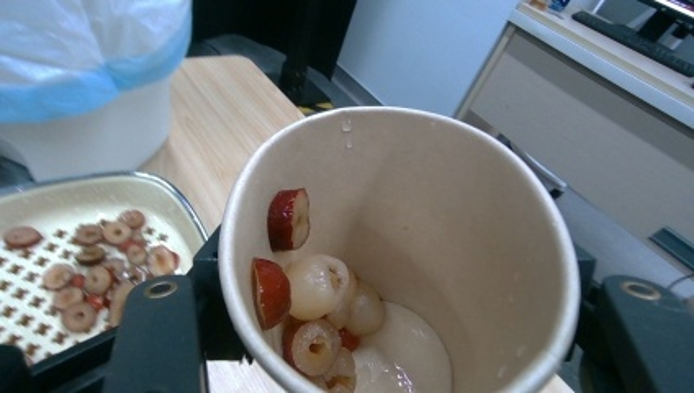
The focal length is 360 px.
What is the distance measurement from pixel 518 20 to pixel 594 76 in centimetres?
31.8

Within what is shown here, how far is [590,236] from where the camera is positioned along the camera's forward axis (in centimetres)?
161.3

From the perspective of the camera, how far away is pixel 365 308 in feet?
0.43

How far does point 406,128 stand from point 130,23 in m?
0.28

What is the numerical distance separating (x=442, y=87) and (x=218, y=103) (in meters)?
1.18

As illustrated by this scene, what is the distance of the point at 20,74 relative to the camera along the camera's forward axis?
9.69 inches

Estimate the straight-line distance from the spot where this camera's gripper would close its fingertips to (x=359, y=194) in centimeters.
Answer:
2.4

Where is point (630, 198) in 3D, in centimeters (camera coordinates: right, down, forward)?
(91.8, 0.8, 113.5)

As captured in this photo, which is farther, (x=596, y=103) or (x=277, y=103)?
(x=596, y=103)

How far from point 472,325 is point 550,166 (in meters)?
1.40

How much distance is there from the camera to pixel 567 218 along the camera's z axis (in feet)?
5.47

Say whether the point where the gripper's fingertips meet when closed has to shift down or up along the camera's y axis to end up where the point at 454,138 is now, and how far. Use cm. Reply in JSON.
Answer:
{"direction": "up", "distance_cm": 2.3}

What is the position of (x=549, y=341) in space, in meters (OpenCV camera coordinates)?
(0.036, 0.026, 0.063)

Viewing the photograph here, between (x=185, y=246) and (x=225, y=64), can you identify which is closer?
(x=185, y=246)

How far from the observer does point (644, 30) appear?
1386 mm

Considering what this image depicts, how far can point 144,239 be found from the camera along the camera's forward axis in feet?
0.83

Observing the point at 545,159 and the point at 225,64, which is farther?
the point at 545,159

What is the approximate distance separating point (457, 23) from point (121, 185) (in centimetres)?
142.9

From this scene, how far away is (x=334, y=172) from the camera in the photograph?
12.1cm

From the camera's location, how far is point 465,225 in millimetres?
111

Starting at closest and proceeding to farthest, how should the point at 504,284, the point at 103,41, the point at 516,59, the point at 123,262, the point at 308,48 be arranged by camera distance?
the point at 504,284
the point at 123,262
the point at 103,41
the point at 516,59
the point at 308,48

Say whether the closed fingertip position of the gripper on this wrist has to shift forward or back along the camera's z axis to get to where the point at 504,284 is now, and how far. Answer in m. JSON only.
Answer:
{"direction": "back", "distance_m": 0.021}

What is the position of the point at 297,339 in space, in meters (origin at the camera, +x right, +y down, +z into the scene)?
(-0.013, 0.038, 0.095)

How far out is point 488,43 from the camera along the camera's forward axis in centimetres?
131.5

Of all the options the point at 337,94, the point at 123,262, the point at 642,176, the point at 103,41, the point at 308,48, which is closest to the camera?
the point at 123,262

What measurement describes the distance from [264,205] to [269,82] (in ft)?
1.99

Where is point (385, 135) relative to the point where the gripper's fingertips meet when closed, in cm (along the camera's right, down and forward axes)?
(0.4, -2.6, 0.0)
